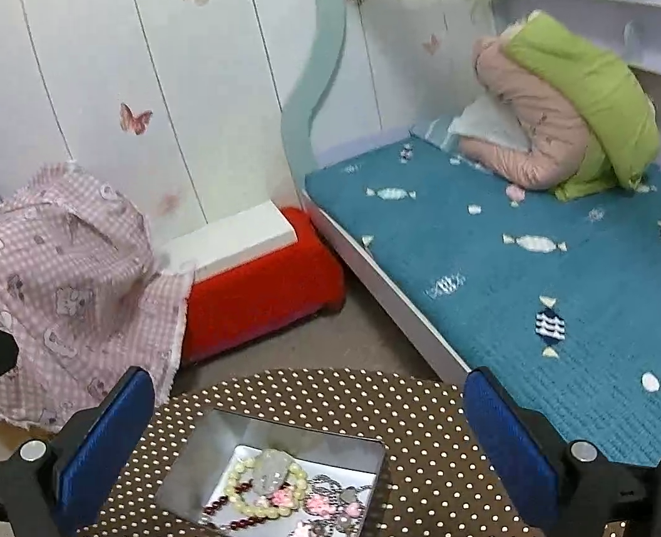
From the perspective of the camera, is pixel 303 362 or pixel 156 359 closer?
pixel 156 359

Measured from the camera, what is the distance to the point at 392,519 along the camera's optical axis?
243 millimetres

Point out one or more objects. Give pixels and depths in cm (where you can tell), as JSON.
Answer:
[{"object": "beaded bracelet", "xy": [246, 506]}, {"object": "teal mattress", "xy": [621, 281], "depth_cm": 70.7}, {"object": "red stool", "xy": [265, 287], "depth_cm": 127.5}, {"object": "silver metal tin", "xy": [208, 456], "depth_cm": 27.3}, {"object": "pale green jade pendant", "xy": [272, 470], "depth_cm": 28.1}]

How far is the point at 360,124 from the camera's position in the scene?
1485mm

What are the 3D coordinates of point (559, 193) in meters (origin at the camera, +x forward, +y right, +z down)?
(1.026, 0.708, -0.227)

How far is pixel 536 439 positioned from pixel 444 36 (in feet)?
5.750

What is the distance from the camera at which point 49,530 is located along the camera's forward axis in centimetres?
4.0

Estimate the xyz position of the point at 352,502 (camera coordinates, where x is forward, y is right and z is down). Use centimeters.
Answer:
(25.6, 1.9, 17.8)

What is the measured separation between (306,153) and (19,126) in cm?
111.3

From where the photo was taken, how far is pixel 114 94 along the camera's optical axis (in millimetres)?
1084

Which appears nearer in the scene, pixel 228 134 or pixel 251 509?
pixel 251 509

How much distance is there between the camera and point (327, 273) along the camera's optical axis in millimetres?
1339

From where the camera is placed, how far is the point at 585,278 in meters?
0.749

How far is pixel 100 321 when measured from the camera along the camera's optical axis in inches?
35.77

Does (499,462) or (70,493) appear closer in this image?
(70,493)

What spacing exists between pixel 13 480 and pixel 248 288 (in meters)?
1.223

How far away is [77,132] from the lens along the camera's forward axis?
1088mm

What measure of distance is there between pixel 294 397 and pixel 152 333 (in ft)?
2.977
